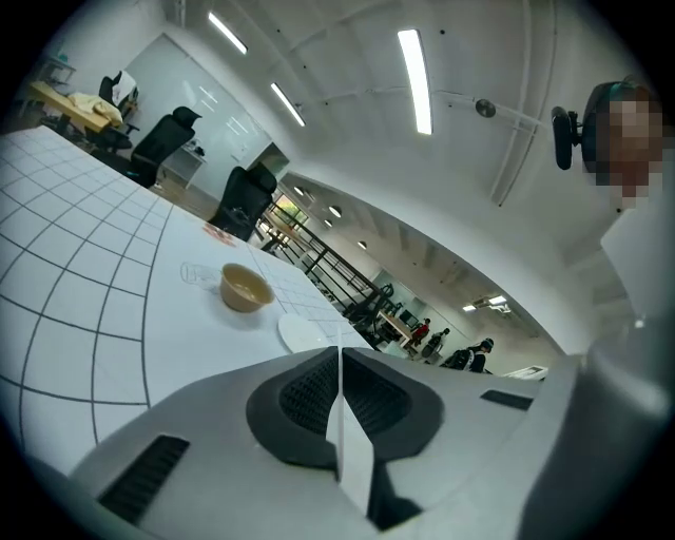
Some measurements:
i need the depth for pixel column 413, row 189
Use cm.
265 cm
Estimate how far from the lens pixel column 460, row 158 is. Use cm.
199 cm
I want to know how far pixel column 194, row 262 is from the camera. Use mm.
264 mm
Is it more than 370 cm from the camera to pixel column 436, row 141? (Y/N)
N
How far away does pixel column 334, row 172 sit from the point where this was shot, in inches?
146 in
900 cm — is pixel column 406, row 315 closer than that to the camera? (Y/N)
Y
